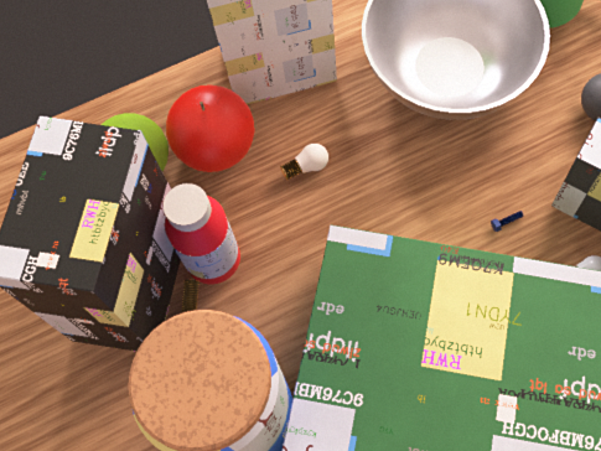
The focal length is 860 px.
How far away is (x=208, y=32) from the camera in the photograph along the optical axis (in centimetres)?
135.3

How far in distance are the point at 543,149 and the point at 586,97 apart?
0.055m

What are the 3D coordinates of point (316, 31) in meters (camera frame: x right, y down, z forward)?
(0.012, -0.151, 0.665)

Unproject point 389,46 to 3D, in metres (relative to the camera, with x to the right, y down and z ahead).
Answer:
(0.077, -0.155, 0.732)

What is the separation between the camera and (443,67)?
2.416 ft

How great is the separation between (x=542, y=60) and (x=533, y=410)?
0.275 metres

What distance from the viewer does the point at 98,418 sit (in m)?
0.654

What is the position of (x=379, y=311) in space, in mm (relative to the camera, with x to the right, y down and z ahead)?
(56, 61, 608)

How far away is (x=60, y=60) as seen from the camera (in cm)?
125.7

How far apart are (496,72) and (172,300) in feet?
1.088

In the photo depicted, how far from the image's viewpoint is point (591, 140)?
0.606 m

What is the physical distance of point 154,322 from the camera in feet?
2.125

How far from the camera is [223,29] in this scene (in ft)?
2.073

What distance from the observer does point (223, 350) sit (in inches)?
20.13

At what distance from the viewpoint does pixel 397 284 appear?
61.4 centimetres
